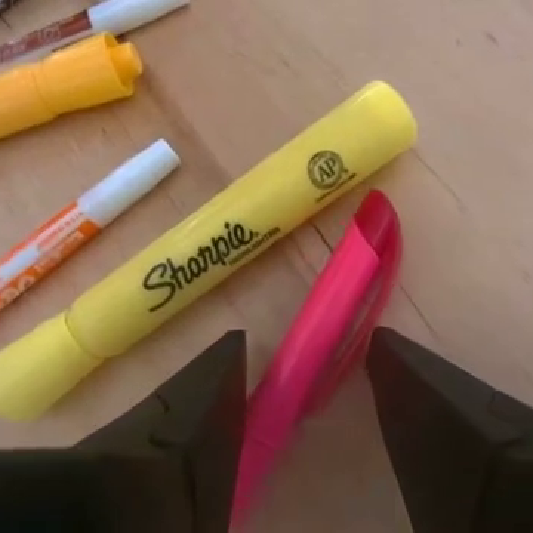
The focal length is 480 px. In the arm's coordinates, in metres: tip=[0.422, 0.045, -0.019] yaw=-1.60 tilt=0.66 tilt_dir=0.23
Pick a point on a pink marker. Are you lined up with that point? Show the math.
Pink marker: pixel (326, 317)
Where the gripper would land if lowered vertically: (316, 351)
Gap right in the picture ≈ 0.003 m
Gap up in the picture ≈ 0.006 m
Picture right, in the arm's axes = (cos(yaw), sin(yaw)) = (cos(-1.60), sin(-1.60)) = (-0.029, -1.000)
Picture up, in the arm's axes = (-sin(yaw), cos(yaw)) = (1.000, -0.029)
Move = gap right × picture right + gap up × picture up = 0.003 × (-0.029, -1.000) + 0.006 × (1.000, -0.029) = (0.006, -0.003) m
Goal = tip + move = (0.422, 0.045) + (0.006, -0.003) = (0.428, 0.042) m
Length of the move = √(0.006² + (-0.003)²) = 0.007 m
Lined up (within 0.02 m)? 0.007 < 0.02, so yes
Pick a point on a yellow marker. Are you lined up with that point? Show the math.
Yellow marker: pixel (216, 245)
Where the gripper would land if lowered vertically: (316, 351)
Gap right in the picture ≈ -0.021 m
Gap up in the picture ≈ 0.022 m
Picture right, in the arm's axes = (cos(yaw), sin(yaw)) = (cos(-1.60), sin(-1.60)) = (-0.029, -1.000)
Picture up, in the arm's axes = (-sin(yaw), cos(yaw)) = (1.000, -0.029)
Move = gap right × picture right + gap up × picture up = -0.021 × (-0.029, -1.000) + 0.022 × (1.000, -0.029) = (0.023, 0.020) m
Goal = tip + move = (0.422, 0.045) + (0.023, 0.020) = (0.445, 0.065) m
Length of the move = √(0.023² + 0.020²) = 0.030 m
Lined up (within 0.02 m)? 0.030 ≥ 0.02, so no
